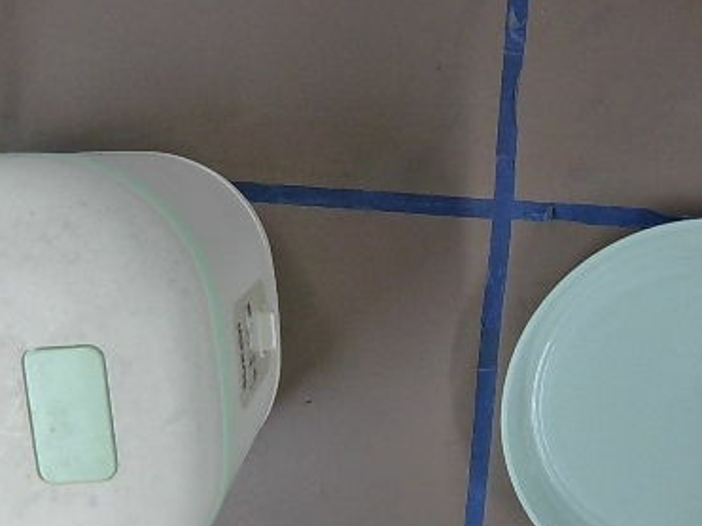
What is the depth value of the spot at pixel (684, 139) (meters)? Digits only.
0.432

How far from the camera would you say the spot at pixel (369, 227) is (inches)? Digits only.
18.0

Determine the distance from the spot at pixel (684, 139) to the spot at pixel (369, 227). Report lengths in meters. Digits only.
0.164

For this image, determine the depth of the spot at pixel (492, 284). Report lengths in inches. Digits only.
17.9

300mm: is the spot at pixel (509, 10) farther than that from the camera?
yes

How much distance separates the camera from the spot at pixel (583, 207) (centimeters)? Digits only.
44.3

